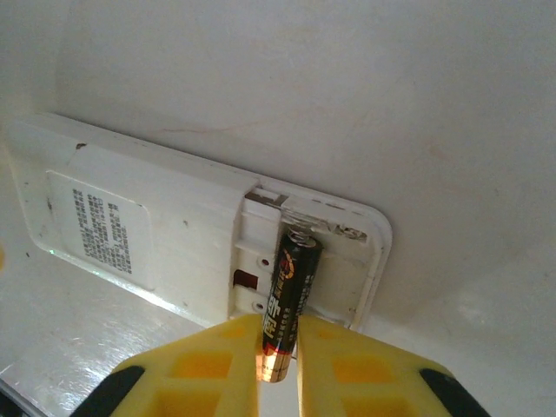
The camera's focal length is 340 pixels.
Operator: On which side, left or right, of the fingers is the white label @ 95,230?
Robot: Measured against the claw, the white label @ 95,230 lies left.
Operator: On which side, left or right, of the fingers is the remote @ 187,218?
Robot: Measured against the claw, the remote @ 187,218 lies left.
Operator: How much further along its pointing direction must the tool tip go to reach the level of the remote @ 187,218? Roughly is fine.
Robot: Counting only the direction the gripper points, the remote @ 187,218 is ahead of the jaw tips by 0.01 metres.
Operator: What advance is still needed to bring the fingertips level with the white label @ 95,230? Roughly is fine.
Robot: For the fingertips to be even with the white label @ 95,230, the arm must advance 0.02 metres.
Operator: Tell me the up/down offset of the white label @ 95,230 relative to the end effector's line of sight in the wrist image. Roughly is fine.
Robot: The up/down move of the end effector in its own frame that lines it up with the white label @ 95,230 is 0.02 metres up.
Operator: Am I supposed to move up or down in my camera frame to point at the battery @ 291,300?
Robot: Judging by the wrist camera, the tool tip reaches alignment with the battery @ 291,300 by moving up.
